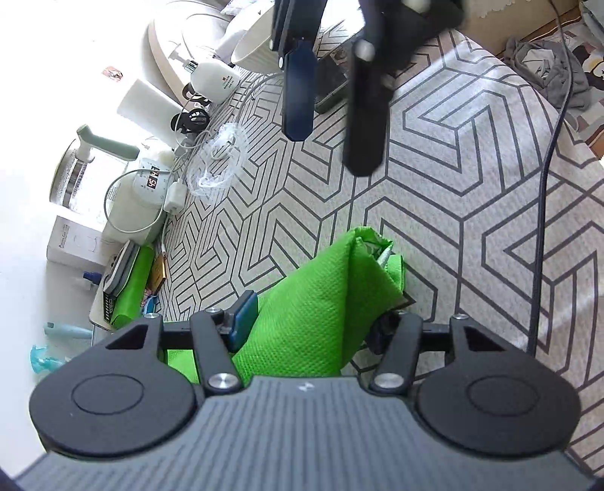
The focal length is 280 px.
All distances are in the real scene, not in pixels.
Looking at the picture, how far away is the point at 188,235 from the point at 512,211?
1.236ft

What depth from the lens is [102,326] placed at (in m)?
0.353

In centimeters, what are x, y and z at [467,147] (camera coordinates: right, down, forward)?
(10.1, -5.2, 14.8)

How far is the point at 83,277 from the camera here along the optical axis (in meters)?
0.399

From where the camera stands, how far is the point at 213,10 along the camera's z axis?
1.468 m

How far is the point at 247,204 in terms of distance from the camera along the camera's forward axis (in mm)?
293

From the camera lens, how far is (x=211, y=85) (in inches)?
17.54

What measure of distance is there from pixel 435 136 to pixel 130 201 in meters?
0.444

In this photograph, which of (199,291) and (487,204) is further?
(199,291)

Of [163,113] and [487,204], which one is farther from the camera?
[163,113]

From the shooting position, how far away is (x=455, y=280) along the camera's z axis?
0.134 meters

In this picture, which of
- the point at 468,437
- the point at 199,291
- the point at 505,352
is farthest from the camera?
the point at 199,291

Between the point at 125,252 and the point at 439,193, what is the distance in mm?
465

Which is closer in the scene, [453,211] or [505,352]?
[505,352]

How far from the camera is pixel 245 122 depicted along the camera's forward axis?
1.210 ft

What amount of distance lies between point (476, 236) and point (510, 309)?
45 mm

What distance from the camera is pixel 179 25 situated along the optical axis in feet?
3.467

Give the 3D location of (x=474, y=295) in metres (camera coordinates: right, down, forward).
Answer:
(0.088, 0.032, 0.124)

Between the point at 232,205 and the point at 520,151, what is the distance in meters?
0.283

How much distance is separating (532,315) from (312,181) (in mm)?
192

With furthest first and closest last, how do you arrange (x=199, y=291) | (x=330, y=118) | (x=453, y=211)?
(x=199, y=291), (x=330, y=118), (x=453, y=211)

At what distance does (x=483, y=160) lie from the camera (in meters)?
0.139

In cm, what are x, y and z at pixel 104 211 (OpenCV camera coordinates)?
(-31.4, -3.3, 36.4)
